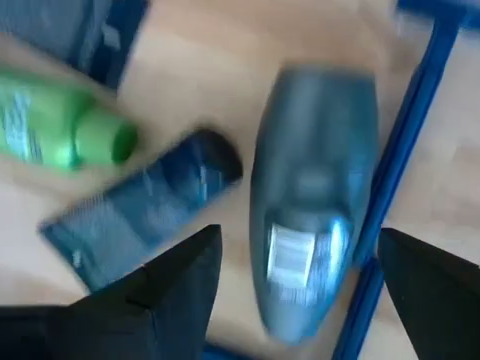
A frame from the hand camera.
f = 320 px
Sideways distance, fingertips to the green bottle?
10.3 cm to the left

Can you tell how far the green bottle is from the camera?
12.3 cm

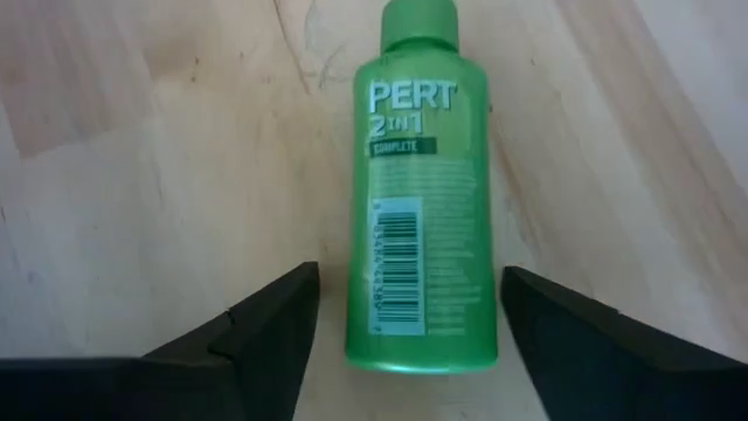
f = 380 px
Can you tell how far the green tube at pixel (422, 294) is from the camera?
8.5 cm

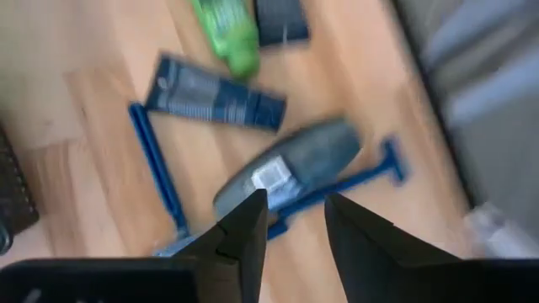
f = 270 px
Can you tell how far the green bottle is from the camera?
19.4 cm

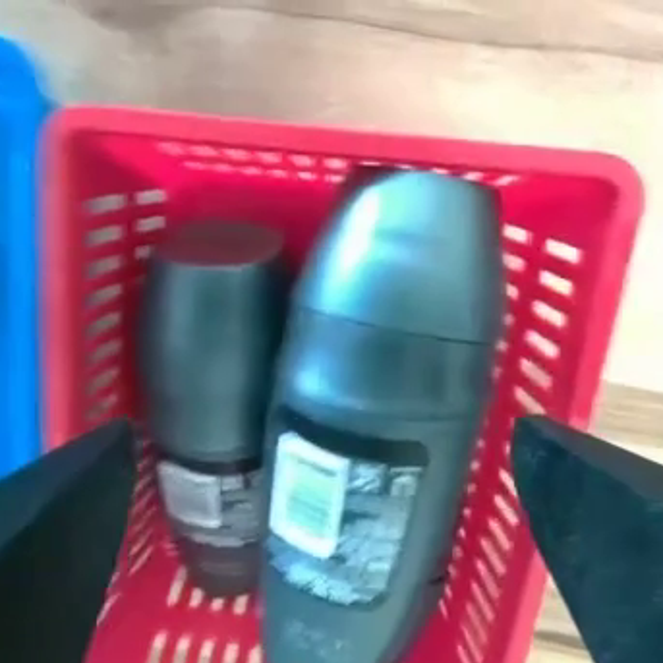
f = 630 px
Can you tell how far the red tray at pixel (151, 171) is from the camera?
15.3 cm

